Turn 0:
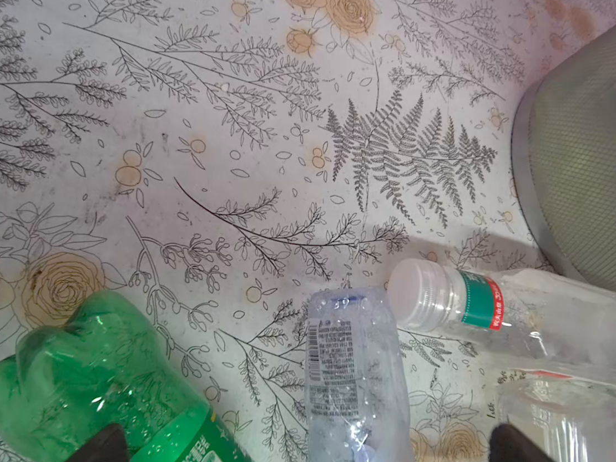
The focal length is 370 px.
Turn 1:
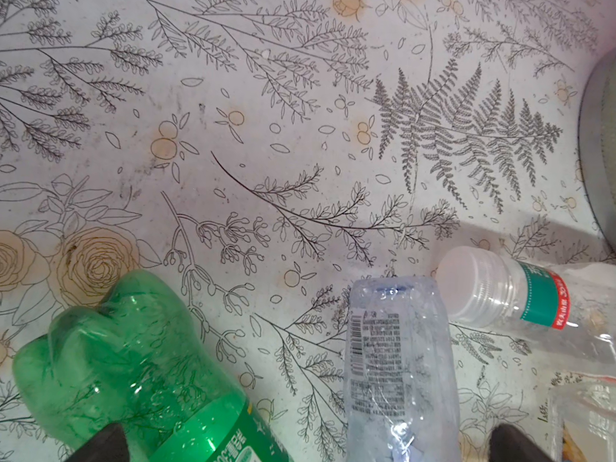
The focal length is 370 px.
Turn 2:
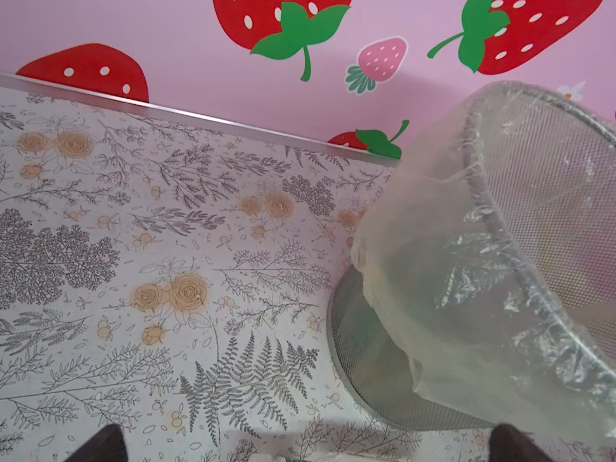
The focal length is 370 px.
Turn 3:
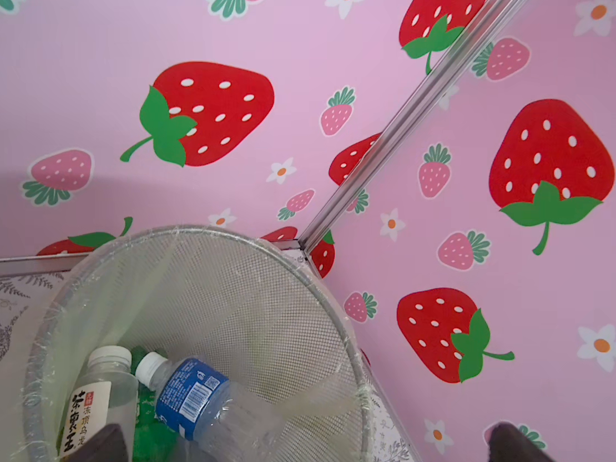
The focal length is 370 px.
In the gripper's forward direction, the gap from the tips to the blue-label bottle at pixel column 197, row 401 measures 6.3 in.
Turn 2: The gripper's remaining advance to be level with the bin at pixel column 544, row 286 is 4.1 in.
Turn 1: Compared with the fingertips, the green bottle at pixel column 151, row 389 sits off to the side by 2.3 in left.
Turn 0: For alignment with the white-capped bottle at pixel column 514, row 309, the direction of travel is right.
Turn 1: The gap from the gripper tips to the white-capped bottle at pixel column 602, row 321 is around 7.3 in.
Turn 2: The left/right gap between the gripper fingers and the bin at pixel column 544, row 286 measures 4.9 in right.
